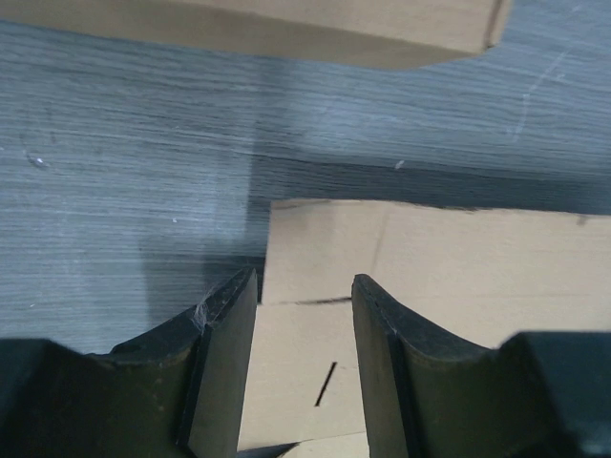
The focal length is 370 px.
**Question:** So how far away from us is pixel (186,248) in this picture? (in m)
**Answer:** Somewhere near 0.210 meters.

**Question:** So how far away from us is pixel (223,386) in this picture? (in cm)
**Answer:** 9.3 centimeters.

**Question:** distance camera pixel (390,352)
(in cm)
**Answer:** Approximately 7.9 centimeters.

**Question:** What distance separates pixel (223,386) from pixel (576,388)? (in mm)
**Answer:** Roughly 80 millimeters in a straight line.

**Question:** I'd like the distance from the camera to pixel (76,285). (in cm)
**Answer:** The camera is 20.3 centimeters from pixel (76,285).

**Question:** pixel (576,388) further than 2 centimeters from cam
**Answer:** yes

